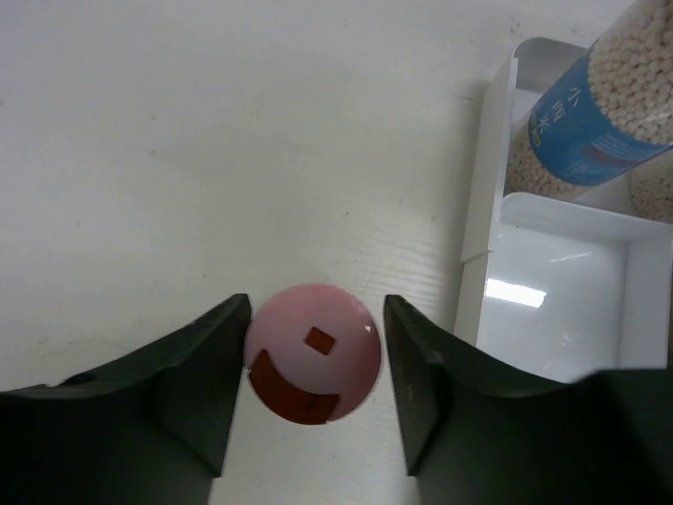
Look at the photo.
Between the surface at (210, 438) and the white divided tray @ (478, 210), the one that comes first in depth is the surface at (210, 438).
The distance from the camera to the pink-lidded jar @ (315, 352) is 13 centimetres.
The surface at (55, 69) lies at roughly 27 centimetres from the camera.
The estimated depth of the surface at (337, 78) from the camera is 27 centimetres.
